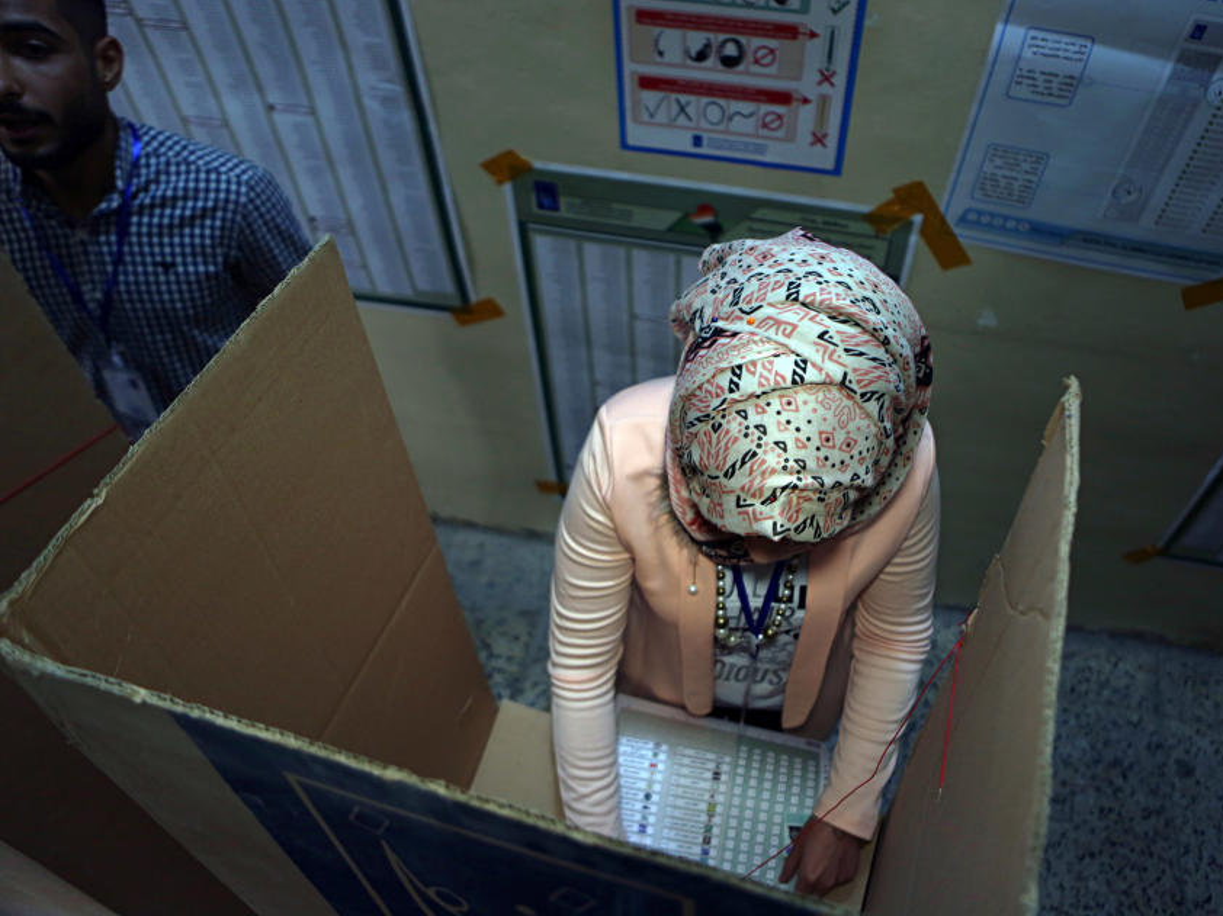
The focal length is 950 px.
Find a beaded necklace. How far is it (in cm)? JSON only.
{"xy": [769, 603], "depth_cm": 94.4}
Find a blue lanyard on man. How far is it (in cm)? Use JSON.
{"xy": [100, 318], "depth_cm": 122.2}
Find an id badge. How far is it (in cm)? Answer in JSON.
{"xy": [128, 395], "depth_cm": 129.5}
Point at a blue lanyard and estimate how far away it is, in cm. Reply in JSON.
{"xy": [115, 262], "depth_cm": 118.6}
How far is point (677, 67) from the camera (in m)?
1.091
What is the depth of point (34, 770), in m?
0.876
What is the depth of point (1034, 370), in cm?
129.2
